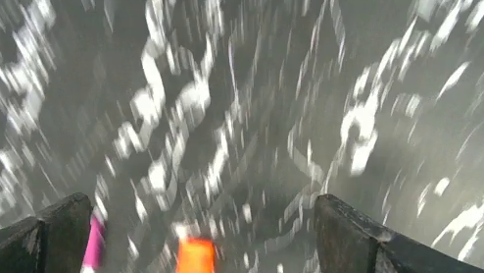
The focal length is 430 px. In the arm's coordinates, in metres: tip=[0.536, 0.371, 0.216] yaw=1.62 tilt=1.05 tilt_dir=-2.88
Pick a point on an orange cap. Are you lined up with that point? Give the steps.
Orange cap: at (195, 263)
Spot straight below the gripper: (293, 205)
Gap right in the picture ~ -0.073 m
Gap up in the picture ~ -0.043 m
Picture right, in the arm's axes = (cos(yaw), sin(yaw)) = (cos(1.62), sin(1.62)) = (-0.049, 0.999)
Picture up, in the arm's axes = (-sin(yaw), cos(yaw)) = (-0.999, -0.049)
Move = gap right * picture right + gap up * picture up = -0.073 * (-0.049, 0.999) + (-0.043) * (-0.999, -0.049) = (0.047, -0.071) m
Goal = tip + move = (0.536, 0.371) + (0.047, -0.071) = (0.583, 0.300) m
Length of the move = sqrt(0.047**2 + (-0.071)**2) = 0.085 m
Lined up (within 0.02 m)? 0.085 >= 0.02, so no
